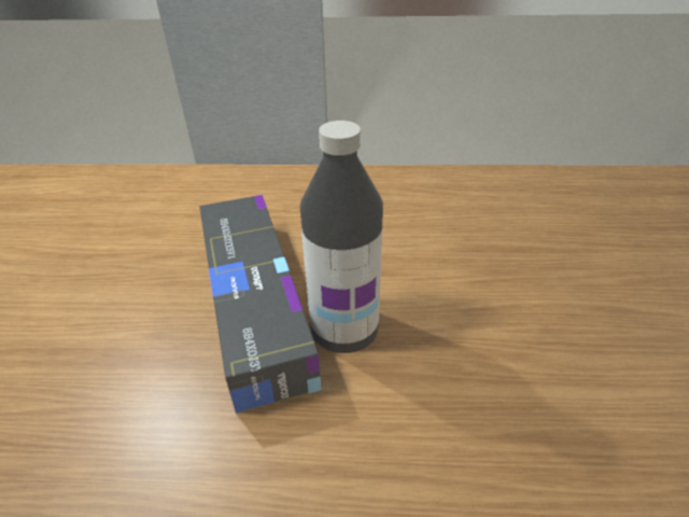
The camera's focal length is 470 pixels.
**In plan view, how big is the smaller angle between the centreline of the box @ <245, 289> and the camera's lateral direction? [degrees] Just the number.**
72

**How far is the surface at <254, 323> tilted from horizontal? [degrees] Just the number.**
0

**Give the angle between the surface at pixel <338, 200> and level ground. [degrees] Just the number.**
63

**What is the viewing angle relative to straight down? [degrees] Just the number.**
50

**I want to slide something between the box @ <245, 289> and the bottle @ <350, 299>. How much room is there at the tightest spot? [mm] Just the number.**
9

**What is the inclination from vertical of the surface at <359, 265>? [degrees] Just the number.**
0

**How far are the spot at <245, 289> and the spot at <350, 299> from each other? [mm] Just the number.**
107

